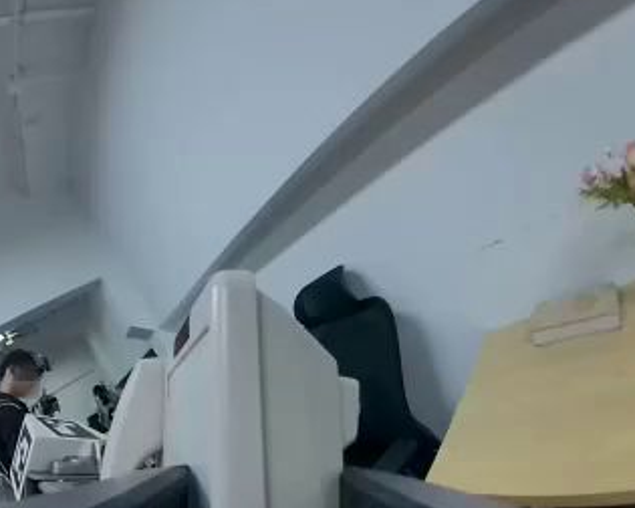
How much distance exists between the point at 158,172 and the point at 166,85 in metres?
0.463

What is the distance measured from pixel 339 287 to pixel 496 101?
29.85 inches

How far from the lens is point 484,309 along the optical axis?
950 mm

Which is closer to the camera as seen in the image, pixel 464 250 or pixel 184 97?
pixel 464 250

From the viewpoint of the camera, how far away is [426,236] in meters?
1.010

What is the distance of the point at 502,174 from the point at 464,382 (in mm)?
741

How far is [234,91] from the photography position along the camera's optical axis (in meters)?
1.046

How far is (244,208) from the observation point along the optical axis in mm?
1217

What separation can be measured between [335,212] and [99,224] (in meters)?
2.348

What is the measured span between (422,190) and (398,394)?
67.7 cm

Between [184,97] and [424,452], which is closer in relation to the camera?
[424,452]

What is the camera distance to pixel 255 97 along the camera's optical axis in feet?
3.309

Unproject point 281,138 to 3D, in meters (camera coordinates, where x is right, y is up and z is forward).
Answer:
(-0.111, 0.383, 1.006)

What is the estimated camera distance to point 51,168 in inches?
83.40

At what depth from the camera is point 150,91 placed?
4.364 feet

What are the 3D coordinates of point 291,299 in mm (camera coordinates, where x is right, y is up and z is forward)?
(-127, -220, 1487)

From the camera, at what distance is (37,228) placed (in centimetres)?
211.6

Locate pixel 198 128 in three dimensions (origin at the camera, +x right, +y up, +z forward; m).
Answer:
(-0.478, 0.546, 1.222)

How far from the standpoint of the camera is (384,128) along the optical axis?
0.971 meters

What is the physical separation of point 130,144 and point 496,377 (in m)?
2.034

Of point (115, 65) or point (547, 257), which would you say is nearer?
point (547, 257)

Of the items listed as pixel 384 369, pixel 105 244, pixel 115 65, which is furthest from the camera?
pixel 105 244

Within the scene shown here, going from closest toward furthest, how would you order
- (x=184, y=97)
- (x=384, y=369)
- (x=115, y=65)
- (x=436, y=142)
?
(x=436, y=142) < (x=384, y=369) < (x=184, y=97) < (x=115, y=65)
